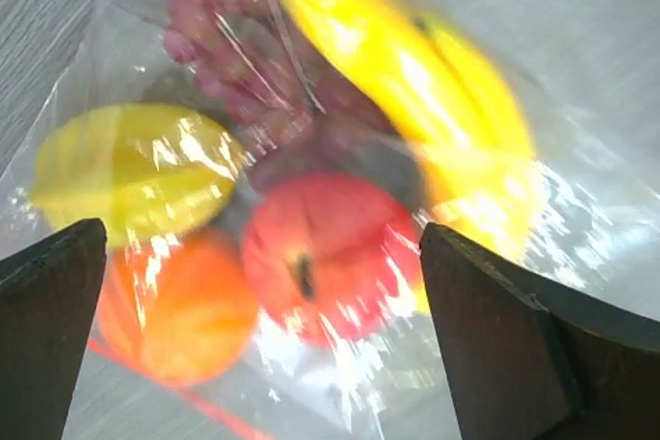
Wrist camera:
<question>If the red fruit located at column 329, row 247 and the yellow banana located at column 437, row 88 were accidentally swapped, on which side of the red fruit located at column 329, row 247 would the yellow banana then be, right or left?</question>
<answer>left</answer>
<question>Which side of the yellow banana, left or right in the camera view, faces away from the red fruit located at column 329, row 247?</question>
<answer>right</answer>
